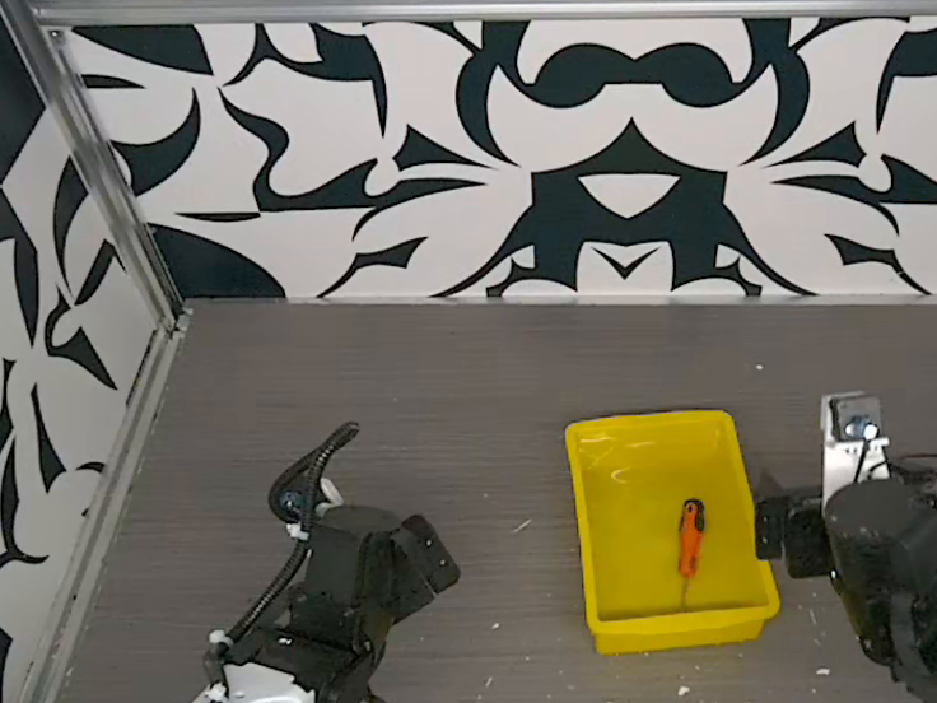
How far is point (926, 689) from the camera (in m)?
0.581
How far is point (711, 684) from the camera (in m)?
0.919
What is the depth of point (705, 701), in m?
0.906
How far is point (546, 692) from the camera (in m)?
0.911
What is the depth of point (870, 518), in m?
0.588
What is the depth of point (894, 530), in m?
0.572
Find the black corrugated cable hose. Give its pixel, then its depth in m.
(210, 693), 0.579 m
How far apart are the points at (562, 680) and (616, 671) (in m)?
0.053
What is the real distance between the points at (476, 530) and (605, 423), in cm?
17.8
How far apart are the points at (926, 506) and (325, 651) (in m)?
0.400
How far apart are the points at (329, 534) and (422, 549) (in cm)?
15.4
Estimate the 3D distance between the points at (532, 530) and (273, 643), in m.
0.416
